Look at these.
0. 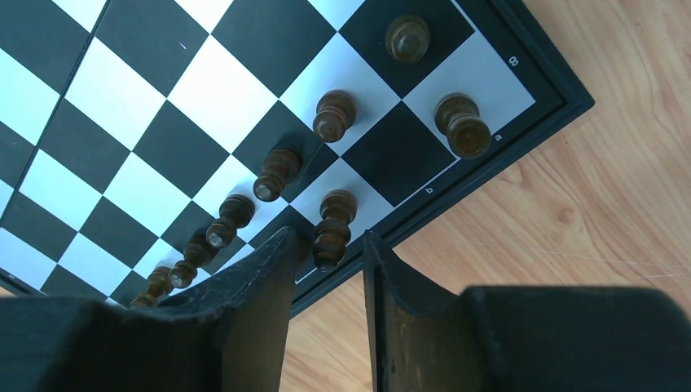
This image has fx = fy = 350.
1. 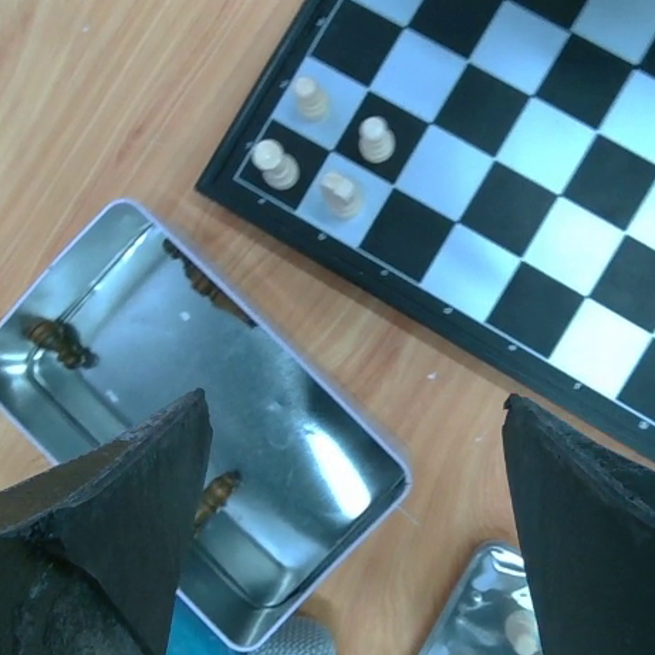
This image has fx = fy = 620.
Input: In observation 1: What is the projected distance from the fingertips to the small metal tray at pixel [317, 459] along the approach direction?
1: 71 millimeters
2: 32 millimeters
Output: 1
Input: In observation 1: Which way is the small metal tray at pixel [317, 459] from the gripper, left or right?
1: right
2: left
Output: 2
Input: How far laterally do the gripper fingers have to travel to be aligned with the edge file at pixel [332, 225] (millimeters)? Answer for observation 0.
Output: right by 2 millimeters
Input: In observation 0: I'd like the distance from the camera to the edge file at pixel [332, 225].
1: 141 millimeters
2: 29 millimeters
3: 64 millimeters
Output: 1
